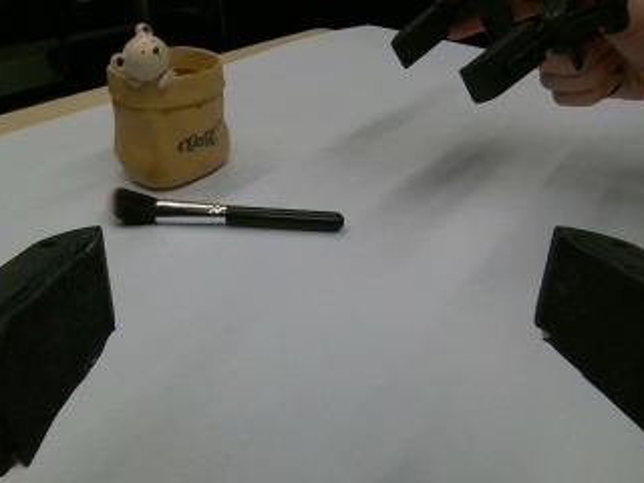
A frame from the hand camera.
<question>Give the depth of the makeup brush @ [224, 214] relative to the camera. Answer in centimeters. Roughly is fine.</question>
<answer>The estimated depth of the makeup brush @ [224, 214] from the camera is 28cm.</answer>
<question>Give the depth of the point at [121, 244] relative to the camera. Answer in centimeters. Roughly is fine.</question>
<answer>The estimated depth of the point at [121, 244] from the camera is 26cm.</answer>
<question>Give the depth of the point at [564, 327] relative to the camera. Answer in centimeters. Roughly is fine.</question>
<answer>The estimated depth of the point at [564, 327] from the camera is 9cm.</answer>
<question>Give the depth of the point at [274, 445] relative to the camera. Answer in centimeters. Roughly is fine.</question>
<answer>The estimated depth of the point at [274, 445] from the camera is 17cm.</answer>
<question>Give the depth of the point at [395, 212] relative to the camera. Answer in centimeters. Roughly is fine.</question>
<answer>The estimated depth of the point at [395, 212] from the camera is 30cm.</answer>
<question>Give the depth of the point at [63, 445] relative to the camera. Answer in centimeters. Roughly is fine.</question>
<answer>The estimated depth of the point at [63, 445] from the camera is 16cm.</answer>
